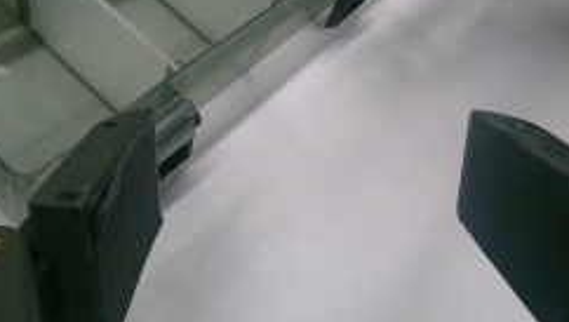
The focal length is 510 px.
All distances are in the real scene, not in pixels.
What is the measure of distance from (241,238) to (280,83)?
6.6 centimetres

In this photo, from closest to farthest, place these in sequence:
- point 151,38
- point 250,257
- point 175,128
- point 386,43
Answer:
point 175,128
point 250,257
point 151,38
point 386,43

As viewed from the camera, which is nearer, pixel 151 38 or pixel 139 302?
pixel 139 302

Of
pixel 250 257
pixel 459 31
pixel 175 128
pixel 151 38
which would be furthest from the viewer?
pixel 459 31

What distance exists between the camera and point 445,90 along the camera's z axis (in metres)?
0.230

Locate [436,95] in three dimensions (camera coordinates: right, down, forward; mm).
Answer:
(66, -29, 226)

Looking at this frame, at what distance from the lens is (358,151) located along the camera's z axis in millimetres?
195

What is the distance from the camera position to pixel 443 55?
0.790 ft

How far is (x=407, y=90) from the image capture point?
0.221 m

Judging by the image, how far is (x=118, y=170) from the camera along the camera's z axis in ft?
0.258

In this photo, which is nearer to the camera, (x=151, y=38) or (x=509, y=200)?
(x=509, y=200)

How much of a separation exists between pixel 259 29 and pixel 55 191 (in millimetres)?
99

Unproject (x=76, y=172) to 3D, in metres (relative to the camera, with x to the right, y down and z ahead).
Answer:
(-0.032, 0.002, 0.076)

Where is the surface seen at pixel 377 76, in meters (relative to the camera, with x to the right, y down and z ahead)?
(0.039, -0.036, 0.218)

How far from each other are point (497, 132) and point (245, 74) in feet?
0.417

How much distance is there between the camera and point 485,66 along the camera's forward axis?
9.77 inches

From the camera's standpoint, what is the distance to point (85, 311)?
2.86 inches

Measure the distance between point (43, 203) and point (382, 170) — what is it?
0.144 metres

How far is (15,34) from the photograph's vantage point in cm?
16.5

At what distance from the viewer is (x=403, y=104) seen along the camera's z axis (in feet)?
0.708

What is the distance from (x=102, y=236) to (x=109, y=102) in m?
0.103

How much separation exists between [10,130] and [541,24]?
26.9cm

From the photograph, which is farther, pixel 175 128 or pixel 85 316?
pixel 175 128
